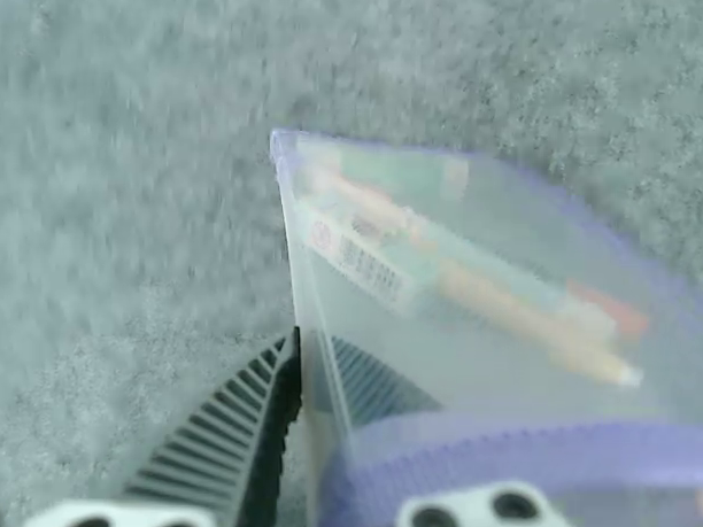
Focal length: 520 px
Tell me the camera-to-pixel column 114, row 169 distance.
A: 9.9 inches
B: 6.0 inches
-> A: 9.9 inches
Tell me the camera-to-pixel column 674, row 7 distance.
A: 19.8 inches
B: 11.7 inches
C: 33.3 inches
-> B: 11.7 inches
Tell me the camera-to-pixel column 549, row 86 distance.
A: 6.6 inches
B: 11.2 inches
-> B: 11.2 inches
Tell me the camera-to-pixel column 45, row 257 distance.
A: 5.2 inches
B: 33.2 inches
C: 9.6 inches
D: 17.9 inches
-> C: 9.6 inches
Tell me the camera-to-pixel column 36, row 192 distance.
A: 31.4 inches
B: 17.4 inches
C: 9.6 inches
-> C: 9.6 inches
